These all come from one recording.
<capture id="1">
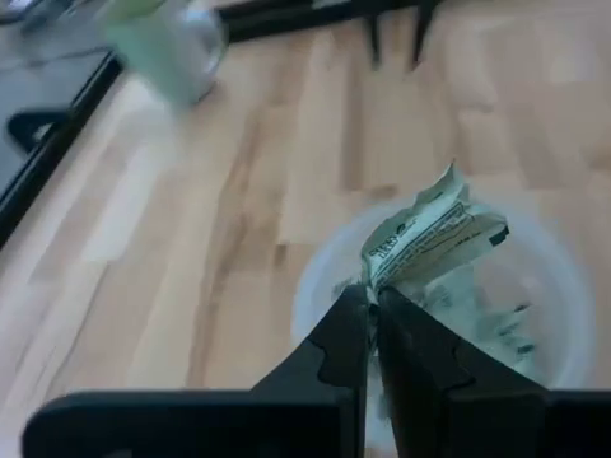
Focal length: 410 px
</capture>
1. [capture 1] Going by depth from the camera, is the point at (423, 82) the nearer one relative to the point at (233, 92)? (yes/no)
yes
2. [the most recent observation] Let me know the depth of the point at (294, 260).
28.7 centimetres
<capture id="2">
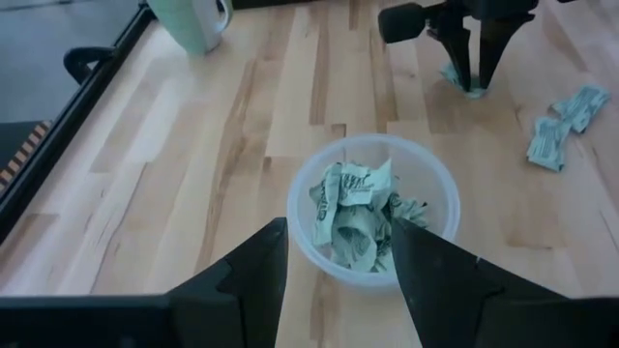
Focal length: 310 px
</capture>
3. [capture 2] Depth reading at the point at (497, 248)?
24.9 centimetres
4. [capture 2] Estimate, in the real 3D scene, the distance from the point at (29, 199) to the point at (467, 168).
47.3 centimetres
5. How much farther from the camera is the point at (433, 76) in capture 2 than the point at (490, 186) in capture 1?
9.4 centimetres
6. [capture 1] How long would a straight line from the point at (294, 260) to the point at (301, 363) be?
22.1 centimetres
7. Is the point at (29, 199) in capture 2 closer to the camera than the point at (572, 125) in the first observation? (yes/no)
no
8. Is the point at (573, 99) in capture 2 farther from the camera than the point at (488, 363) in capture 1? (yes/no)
yes
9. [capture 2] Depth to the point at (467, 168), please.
29.5 centimetres
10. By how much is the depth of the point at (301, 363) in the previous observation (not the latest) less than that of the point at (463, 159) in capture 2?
23.5 centimetres
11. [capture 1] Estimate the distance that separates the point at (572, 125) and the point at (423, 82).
13.3 centimetres
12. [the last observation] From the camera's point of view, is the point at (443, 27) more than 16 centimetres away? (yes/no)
yes
